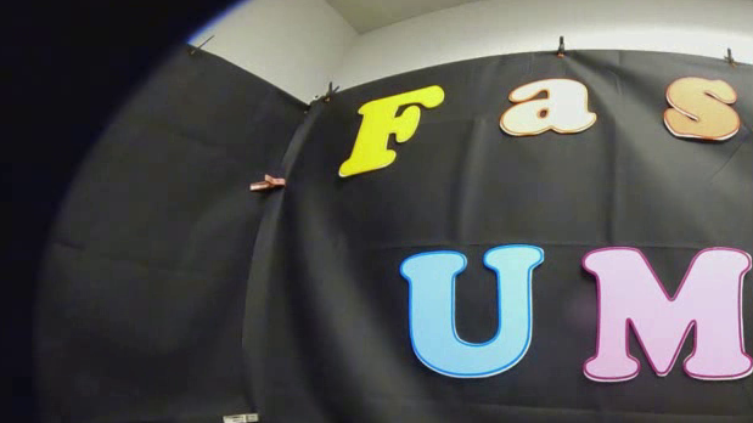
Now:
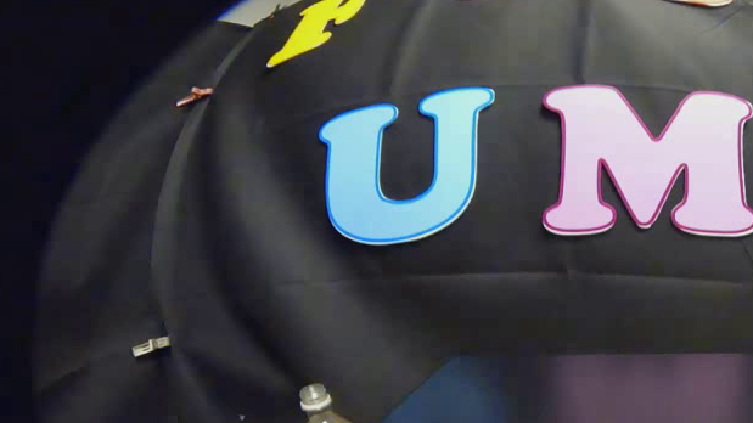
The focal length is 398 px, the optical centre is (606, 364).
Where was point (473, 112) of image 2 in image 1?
[527, 270]
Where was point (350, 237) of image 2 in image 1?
[432, 368]
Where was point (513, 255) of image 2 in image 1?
[560, 394]
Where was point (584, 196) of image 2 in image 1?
[615, 350]
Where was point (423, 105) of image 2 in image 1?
[487, 257]
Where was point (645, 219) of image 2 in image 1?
[662, 369]
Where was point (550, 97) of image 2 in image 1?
[588, 259]
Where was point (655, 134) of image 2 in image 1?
[670, 294]
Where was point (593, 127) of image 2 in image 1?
[621, 289]
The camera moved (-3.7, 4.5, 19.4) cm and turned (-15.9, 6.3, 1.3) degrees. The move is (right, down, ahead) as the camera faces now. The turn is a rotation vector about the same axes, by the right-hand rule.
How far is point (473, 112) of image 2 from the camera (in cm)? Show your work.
Same point in image 1: (527, 270)
Lens distortion: too large to triangulate
Estimated depth ≈ 50.3 cm
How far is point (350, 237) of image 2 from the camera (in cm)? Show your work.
Same point in image 1: (432, 368)
Lens distortion: too large to triangulate
Estimated depth ≈ 53.6 cm
